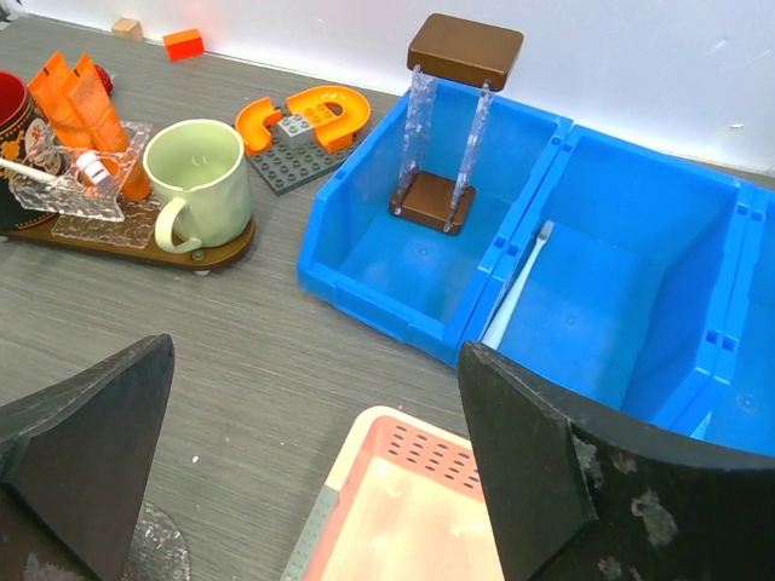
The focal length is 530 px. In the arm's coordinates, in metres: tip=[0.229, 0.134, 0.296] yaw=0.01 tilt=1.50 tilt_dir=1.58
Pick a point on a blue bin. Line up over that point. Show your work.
Blue bin: pixel (623, 303)
Going straight down, the gripper lands at: (325, 515)
Offset right in the image ≈ 0.281 m
Offset up in the image ≈ 0.205 m
Image right, in the arm's axes = (cos(yaw), sin(yaw)) = (cos(0.01), sin(0.01)) = (1.000, 0.010)
Image up, in the arm's axes = (-sin(yaw), cos(yaw)) = (-0.010, 1.000)
Move = offset right · image right + offset up · image up = 0.281 · (1.000, 0.010) + 0.205 · (-0.010, 1.000) = (0.279, 0.208) m
New position = tip + move = (0.229, 0.134) + (0.279, 0.208) = (0.508, 0.342) m
Length of the move = √(0.279² + 0.208²) = 0.348 m
Lined up to begin with (within 0.02 m)? 0.348 ≥ 0.02, so no
